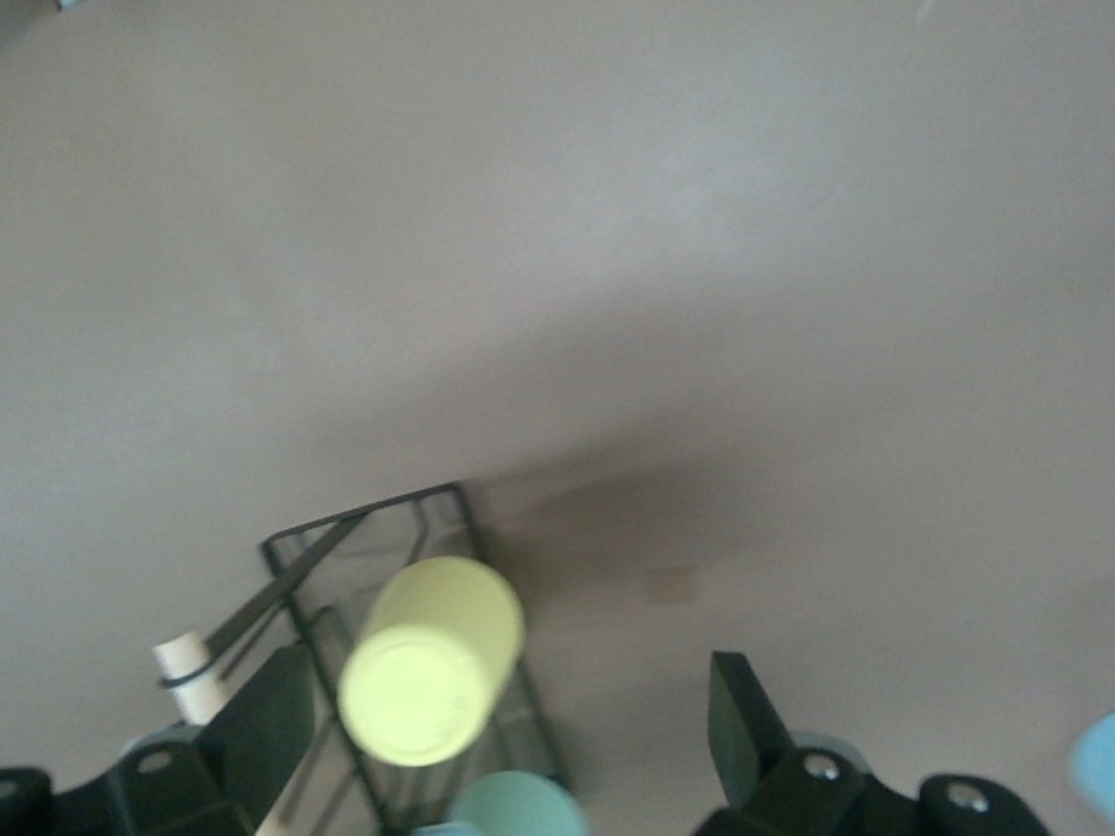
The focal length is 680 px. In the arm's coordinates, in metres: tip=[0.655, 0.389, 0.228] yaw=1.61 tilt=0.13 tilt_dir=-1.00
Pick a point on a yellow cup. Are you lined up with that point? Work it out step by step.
Yellow cup: pixel (429, 659)
Where the gripper would land: (584, 451)
Offset right in the image ~ -0.042 m
Offset up in the image ~ -0.035 m
Image right, in the arm's axes = (cos(yaw), sin(yaw)) = (cos(1.61), sin(1.61)) = (-0.039, 0.999)
Image up, in the arm's axes = (-sin(yaw), cos(yaw)) = (-0.999, -0.039)
Move = offset right * image right + offset up * image up = -0.042 * (-0.039, 0.999) + (-0.035) * (-0.999, -0.039) = (0.037, -0.041) m
Goal = tip + move = (0.655, 0.389) + (0.037, -0.041) = (0.692, 0.348) m
Length of the move = sqrt(0.037**2 + (-0.041)**2) = 0.055 m
Lined up (within 0.02 m)? 0.055 >= 0.02, so no
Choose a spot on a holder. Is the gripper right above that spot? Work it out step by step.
Holder: pixel (377, 521)
Where the gripper would land: (584, 451)
Offset right in the image ~ -0.126 m
Offset up in the image ~ -0.044 m
Image right, in the arm's axes = (cos(yaw), sin(yaw)) = (cos(1.61), sin(1.61)) = (-0.039, 0.999)
Image up, in the arm's axes = (-sin(yaw), cos(yaw)) = (-0.999, -0.039)
Move = offset right * image right + offset up * image up = -0.126 * (-0.039, 0.999) + (-0.044) * (-0.999, -0.039) = (0.049, -0.124) m
Goal = tip + move = (0.655, 0.389) + (0.049, -0.124) = (0.704, 0.265) m
Length of the move = sqrt(0.049**2 + (-0.124)**2) = 0.133 m
Lined up (within 0.02 m)? 0.133 >= 0.02, so no
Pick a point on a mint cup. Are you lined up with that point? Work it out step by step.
Mint cup: pixel (520, 807)
Where the gripper would land: (584, 451)
Offset right in the image ~ -0.032 m
Offset up in the image ~ -0.189 m
Image right, in the arm's axes = (cos(yaw), sin(yaw)) = (cos(1.61), sin(1.61)) = (-0.039, 0.999)
Image up, in the arm's axes = (-sin(yaw), cos(yaw)) = (-0.999, -0.039)
Move = offset right * image right + offset up * image up = -0.032 * (-0.039, 0.999) + (-0.189) * (-0.999, -0.039) = (0.190, -0.025) m
Goal = tip + move = (0.655, 0.389) + (0.190, -0.025) = (0.845, 0.364) m
Length of the move = sqrt(0.190**2 + (-0.025)**2) = 0.192 m
Lined up (within 0.02 m)? 0.192 >= 0.02, so no
